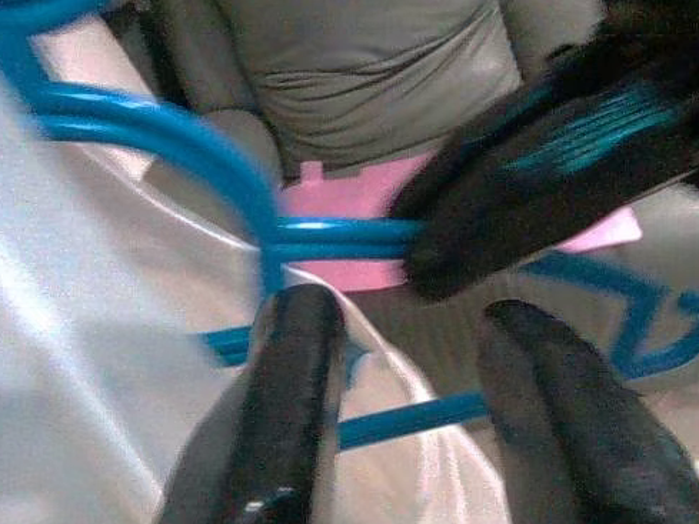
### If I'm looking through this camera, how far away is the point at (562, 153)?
Somewhere near 0.12 meters.

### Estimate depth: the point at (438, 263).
Somewhere near 0.13 meters.

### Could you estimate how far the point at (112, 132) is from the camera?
Roughly 0.12 meters from the viewpoint.

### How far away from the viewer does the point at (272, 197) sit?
The point at (272, 197) sits about 0.13 meters away.

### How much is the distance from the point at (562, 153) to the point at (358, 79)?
Around 0.97 meters, point to point.

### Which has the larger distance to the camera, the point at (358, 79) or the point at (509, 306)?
The more distant is the point at (358, 79).

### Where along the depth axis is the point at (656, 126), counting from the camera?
The point at (656, 126) sits about 0.12 meters away.

